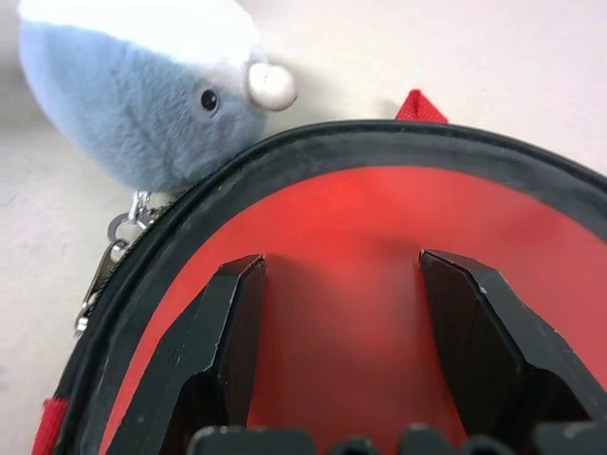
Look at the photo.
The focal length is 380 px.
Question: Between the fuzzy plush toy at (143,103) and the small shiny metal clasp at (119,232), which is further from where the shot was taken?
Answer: The small shiny metal clasp, it's more distant.

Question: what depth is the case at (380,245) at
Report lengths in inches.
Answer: It's 4.5in away.

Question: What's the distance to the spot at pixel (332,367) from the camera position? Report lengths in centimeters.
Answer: Close to 9.6cm.

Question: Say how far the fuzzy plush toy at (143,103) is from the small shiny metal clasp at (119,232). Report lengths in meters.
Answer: Estimated: 0.052m.

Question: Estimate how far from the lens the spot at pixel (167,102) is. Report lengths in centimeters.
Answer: The camera is 10.3cm from the spot at pixel (167,102).

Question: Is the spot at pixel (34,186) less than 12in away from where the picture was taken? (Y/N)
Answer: Y

